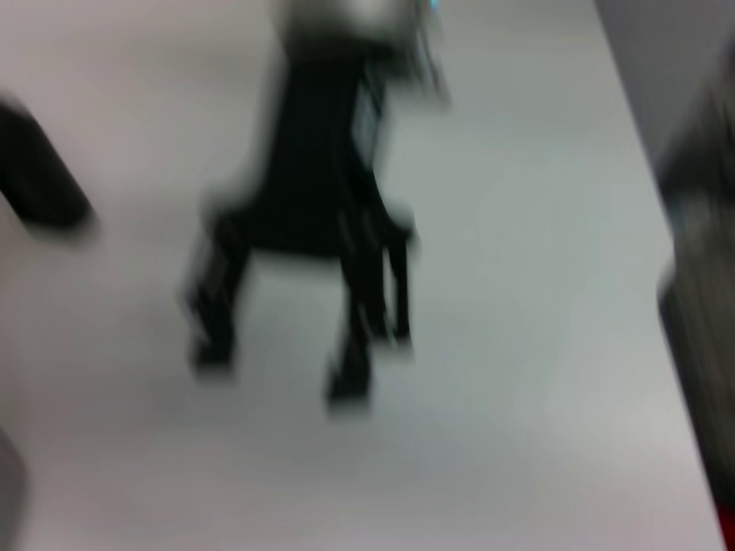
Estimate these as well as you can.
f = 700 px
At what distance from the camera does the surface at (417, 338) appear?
I'd estimate 14.9 inches.
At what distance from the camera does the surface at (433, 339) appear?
I'd estimate 14.9 inches.
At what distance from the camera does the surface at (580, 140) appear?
I'd estimate 19.1 inches.
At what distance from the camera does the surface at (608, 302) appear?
I'd estimate 15.7 inches.
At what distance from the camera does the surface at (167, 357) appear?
I'd estimate 14.4 inches.
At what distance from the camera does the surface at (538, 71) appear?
I'd estimate 21.0 inches.
